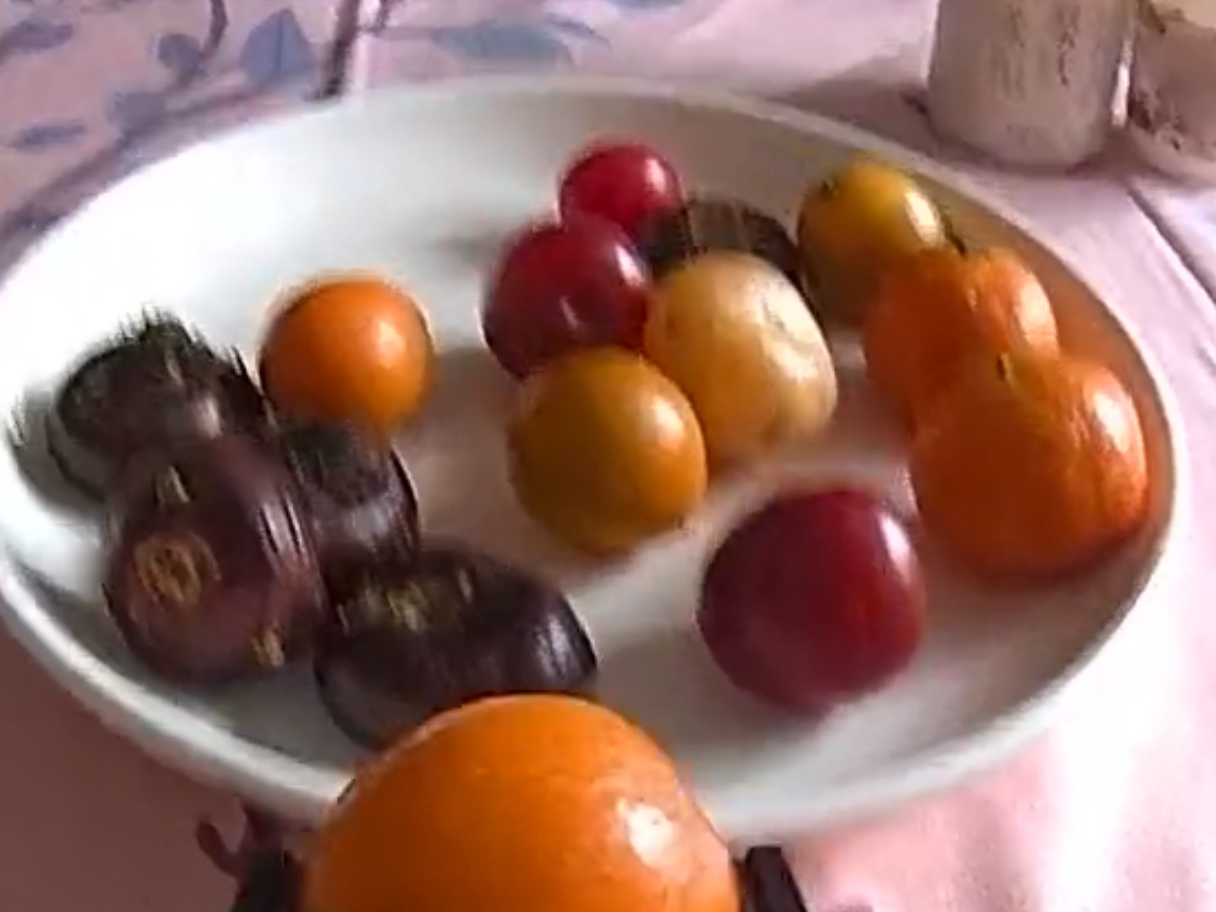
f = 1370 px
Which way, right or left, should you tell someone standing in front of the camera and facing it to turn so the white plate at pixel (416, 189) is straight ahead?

right

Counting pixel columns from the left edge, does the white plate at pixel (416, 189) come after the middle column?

no

